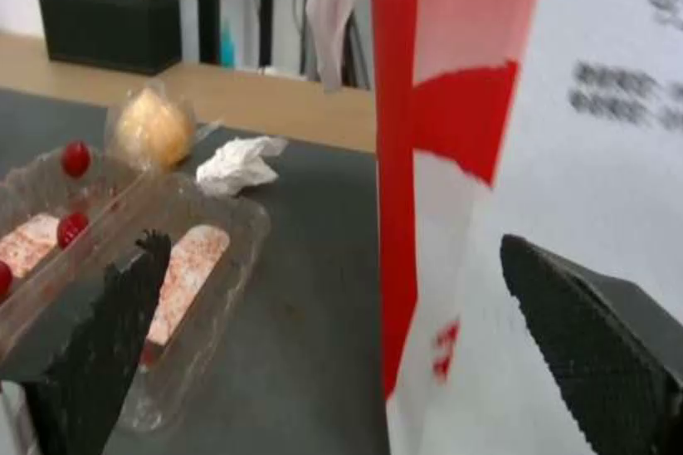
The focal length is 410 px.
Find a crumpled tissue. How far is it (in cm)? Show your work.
Position in the image: (239, 165)
Edge pixels: (195, 181), (282, 150)
Size in pixels = sqrt((282 - 195)^2 + (181 - 150)^2) = 92 px
True size ≈ 9.9 cm
Depth = focal length * true size / size in pixels = 410 * 9.9 / 92 = 44.1 cm
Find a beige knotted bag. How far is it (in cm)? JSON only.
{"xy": [150, 127], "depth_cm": 42.2}
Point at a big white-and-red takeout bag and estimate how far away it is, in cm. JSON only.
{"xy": [553, 198], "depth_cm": 14.4}
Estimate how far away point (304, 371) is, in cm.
26.1
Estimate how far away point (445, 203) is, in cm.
16.1
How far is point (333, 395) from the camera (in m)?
0.249
